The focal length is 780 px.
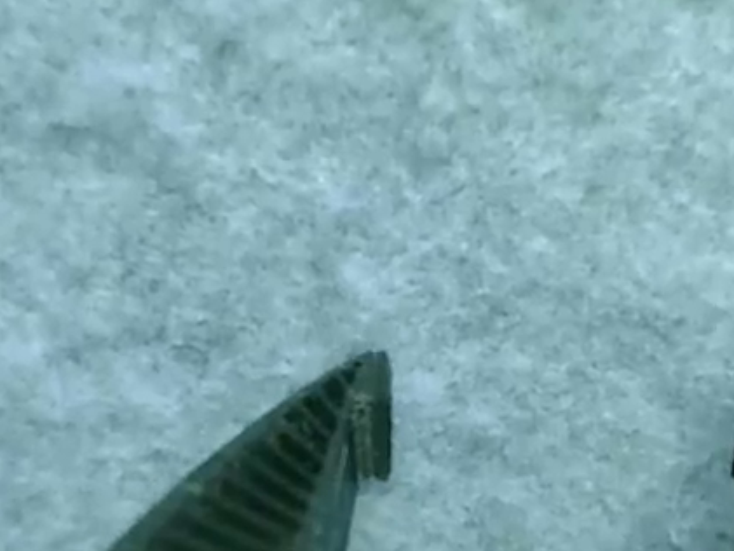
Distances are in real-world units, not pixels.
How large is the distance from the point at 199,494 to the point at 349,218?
0.046 meters

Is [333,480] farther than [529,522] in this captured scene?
No

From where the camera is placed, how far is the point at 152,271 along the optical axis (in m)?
0.124

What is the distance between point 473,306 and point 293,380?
3.0 centimetres

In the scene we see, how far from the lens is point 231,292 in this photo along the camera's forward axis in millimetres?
123

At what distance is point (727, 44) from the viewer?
11.7 centimetres

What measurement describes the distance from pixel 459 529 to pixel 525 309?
0.036m

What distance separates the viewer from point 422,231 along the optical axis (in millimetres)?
121

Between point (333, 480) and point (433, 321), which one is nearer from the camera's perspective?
point (333, 480)

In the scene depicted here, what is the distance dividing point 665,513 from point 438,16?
0.282 feet

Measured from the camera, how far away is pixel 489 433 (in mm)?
124

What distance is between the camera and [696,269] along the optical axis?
120 mm

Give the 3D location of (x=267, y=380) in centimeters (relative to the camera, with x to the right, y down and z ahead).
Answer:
(-1.5, 1.6, 12.5)

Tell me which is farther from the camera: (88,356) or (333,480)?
(88,356)

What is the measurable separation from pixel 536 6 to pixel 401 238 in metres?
0.042

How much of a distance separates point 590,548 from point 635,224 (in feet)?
0.170

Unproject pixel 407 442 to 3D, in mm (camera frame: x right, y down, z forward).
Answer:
(6, 26, 124)

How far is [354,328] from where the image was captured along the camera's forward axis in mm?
123

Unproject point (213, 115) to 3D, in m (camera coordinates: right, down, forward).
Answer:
(-0.023, -0.024, 0.121)

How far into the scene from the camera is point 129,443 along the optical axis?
0.126m

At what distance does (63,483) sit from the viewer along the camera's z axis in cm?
12.7
